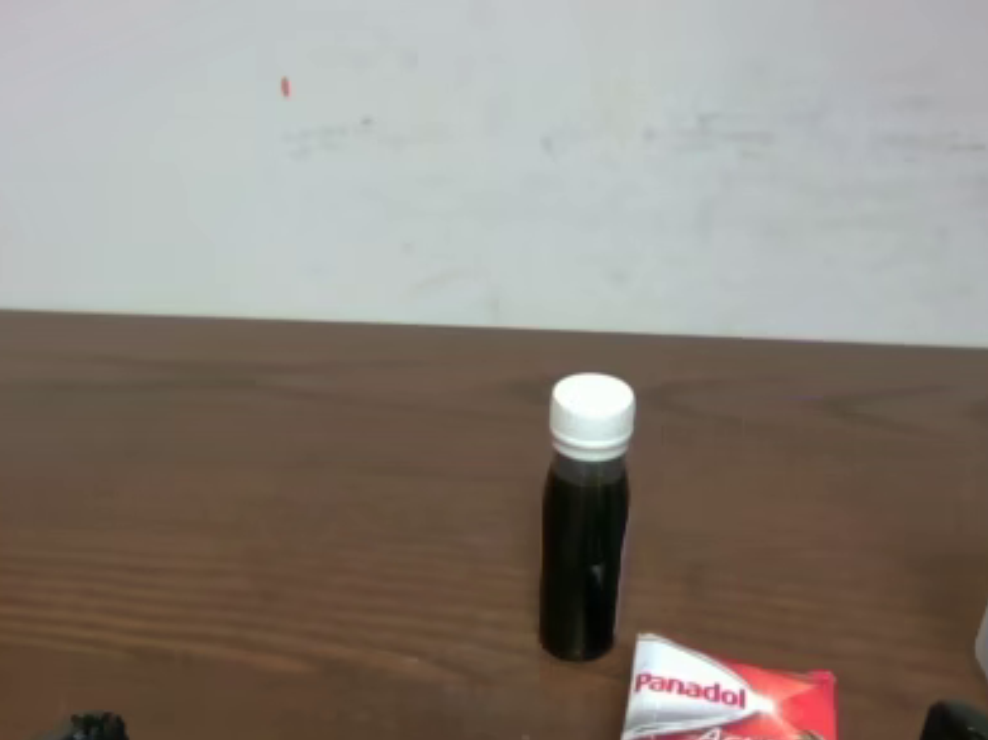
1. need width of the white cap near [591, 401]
about 28 millimetres
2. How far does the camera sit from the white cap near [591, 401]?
about 287 millimetres
